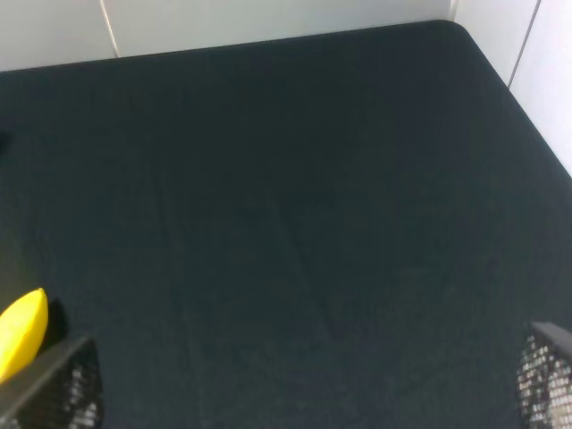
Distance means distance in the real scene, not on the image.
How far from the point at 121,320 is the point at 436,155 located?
1.047 ft

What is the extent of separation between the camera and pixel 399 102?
1.886ft

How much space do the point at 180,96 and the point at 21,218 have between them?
0.21 m

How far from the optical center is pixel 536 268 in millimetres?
436

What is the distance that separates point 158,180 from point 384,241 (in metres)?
0.21

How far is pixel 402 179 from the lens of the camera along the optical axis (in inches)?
19.73

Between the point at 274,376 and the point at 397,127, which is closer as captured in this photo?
the point at 274,376

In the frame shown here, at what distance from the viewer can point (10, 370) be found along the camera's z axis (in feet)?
1.17

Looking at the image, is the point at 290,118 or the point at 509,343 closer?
the point at 509,343

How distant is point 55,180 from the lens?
1.661 feet

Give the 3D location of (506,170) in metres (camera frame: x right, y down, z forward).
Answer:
(0.202, -0.042, 0.509)

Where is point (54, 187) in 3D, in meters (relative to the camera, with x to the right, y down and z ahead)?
(-0.212, -0.026, 0.500)

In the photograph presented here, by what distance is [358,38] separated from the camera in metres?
0.66

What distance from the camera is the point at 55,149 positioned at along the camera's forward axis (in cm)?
53.4

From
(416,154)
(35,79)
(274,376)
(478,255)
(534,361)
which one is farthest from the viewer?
(35,79)

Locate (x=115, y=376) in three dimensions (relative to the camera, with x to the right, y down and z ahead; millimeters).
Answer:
(-119, 112, 380)

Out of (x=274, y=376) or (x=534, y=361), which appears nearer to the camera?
(x=534, y=361)

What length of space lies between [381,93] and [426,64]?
78 millimetres

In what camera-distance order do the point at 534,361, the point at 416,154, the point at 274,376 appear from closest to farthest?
the point at 534,361
the point at 274,376
the point at 416,154

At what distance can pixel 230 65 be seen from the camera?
0.62 m

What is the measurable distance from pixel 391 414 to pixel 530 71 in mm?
386

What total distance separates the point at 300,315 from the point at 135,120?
0.28 metres

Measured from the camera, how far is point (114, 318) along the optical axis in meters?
0.41
